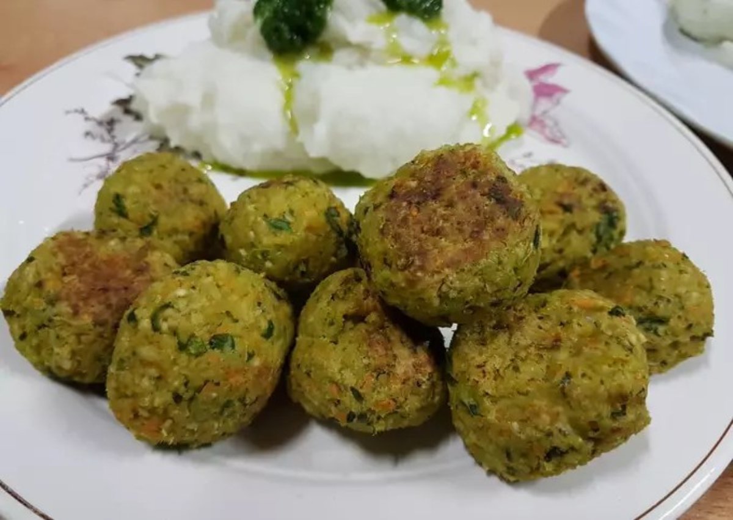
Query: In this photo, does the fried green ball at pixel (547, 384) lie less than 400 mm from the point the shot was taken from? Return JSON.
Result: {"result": true}
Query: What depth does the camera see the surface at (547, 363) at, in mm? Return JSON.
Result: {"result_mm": 253}
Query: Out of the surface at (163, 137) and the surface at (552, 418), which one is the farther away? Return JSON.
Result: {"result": "surface at (163, 137)"}
